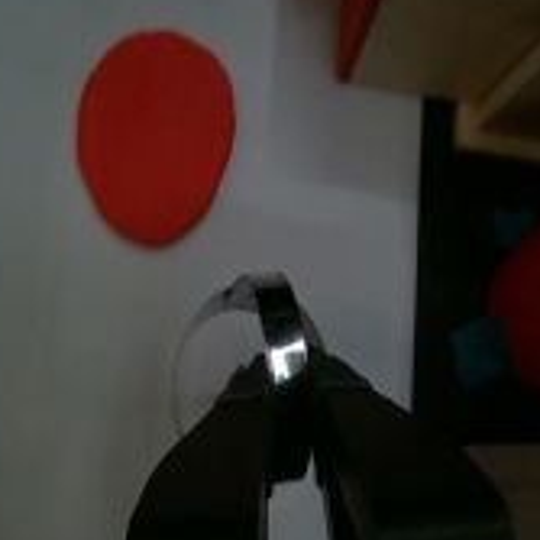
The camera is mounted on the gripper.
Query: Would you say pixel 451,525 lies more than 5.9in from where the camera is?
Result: No.
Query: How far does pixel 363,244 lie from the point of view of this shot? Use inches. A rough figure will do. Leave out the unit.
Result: 10
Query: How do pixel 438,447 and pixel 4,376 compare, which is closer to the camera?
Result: pixel 438,447
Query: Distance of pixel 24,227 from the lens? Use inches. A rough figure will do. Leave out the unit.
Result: 10
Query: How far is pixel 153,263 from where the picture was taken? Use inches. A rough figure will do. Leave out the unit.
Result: 10
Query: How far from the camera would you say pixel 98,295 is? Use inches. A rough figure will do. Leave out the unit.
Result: 10
